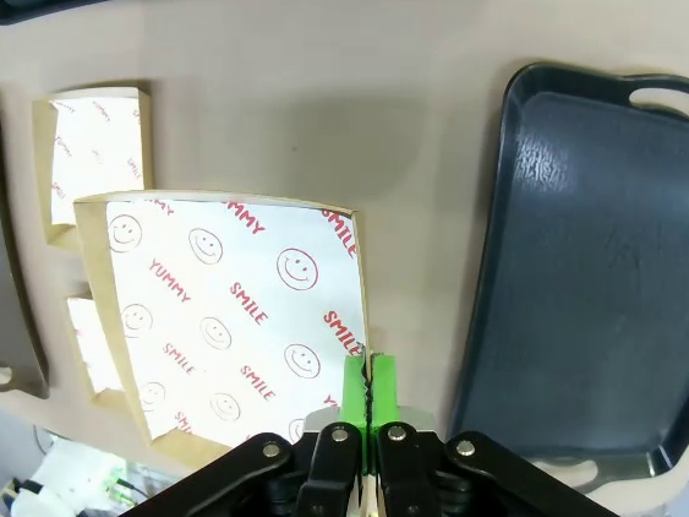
Pixel (528,116) is how far from the camera? Write numbers in words.
twenty-nine centimetres
Pixel (316,270) is how far from the camera? Write numbers in words.
fifteen centimetres
Pixel (268,235) is how far from the camera? Write numbers in words.
fifteen centimetres
Pixel (331,348) is how far from the camera? Write numbers in words.
sixteen centimetres
Pixel (688,153) is how far from the camera? Write numbers in words.
twenty-seven centimetres
Pixel (476,98) is how far from the camera? Write numbers in words.
twenty-nine centimetres
How far does pixel (688,153) sit from pixel (331,348)? Write numbers in words.
thirty-three centimetres
